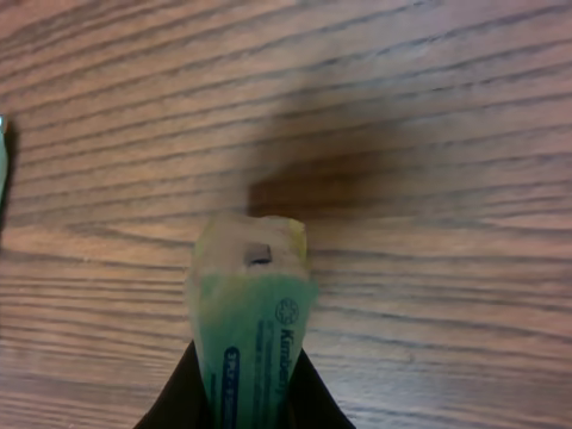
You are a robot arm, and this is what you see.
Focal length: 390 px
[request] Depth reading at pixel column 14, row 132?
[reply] About 5.9 in.
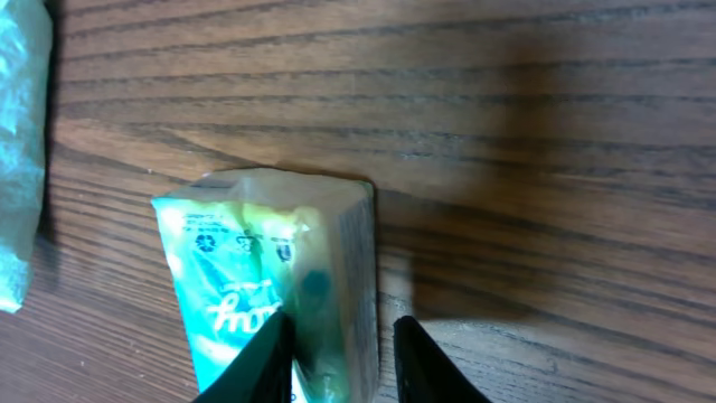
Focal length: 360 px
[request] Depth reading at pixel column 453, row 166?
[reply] About 3.4 in.
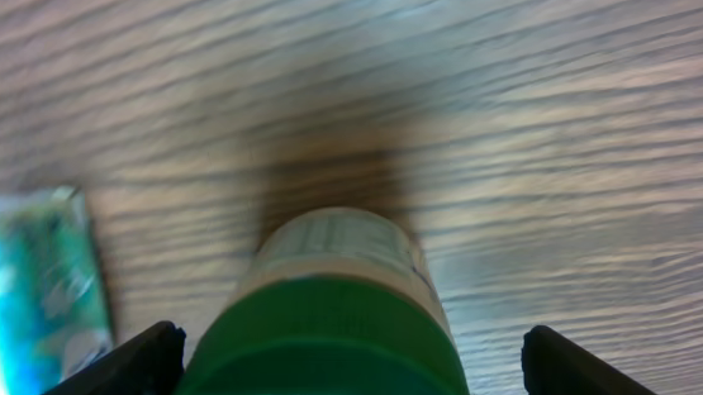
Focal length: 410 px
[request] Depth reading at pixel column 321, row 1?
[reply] About 5.3 in.
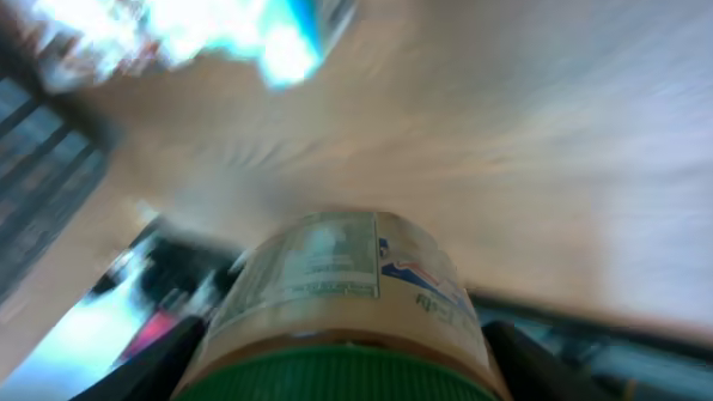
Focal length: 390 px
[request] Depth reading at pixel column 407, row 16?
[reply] About 7.0 in.
